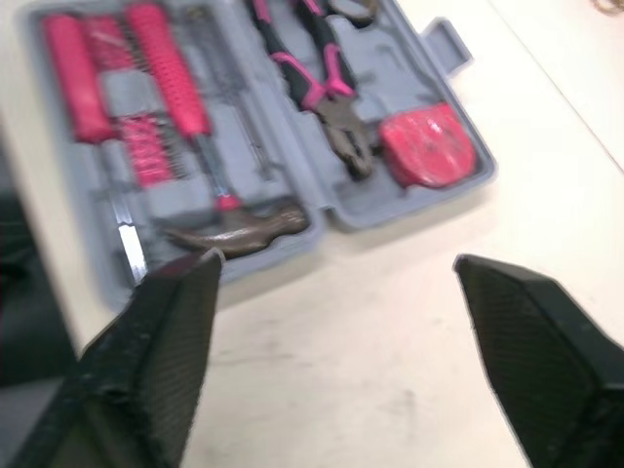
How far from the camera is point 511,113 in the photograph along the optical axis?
29.7 centimetres

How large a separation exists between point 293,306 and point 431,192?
108 millimetres

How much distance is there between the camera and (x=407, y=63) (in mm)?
278

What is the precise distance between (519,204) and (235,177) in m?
0.197

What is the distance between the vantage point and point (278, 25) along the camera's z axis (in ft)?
0.884

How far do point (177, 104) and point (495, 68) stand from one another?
0.254 metres

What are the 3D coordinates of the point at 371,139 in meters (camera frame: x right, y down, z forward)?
(0.038, -0.062, 0.244)

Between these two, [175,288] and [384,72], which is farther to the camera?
[384,72]

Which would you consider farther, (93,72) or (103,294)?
(93,72)

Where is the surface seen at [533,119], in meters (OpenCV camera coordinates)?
(0.176, -0.094, 0.300)

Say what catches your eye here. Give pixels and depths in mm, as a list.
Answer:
- hammer (235,228): 200 mm

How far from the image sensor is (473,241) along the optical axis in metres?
0.250

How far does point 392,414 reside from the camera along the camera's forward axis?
0.678 feet

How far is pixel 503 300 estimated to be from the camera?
0.262 feet

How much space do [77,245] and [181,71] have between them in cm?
11.8

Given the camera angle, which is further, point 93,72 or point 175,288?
point 93,72

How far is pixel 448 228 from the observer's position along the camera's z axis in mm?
250

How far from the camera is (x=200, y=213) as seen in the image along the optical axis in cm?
20.5
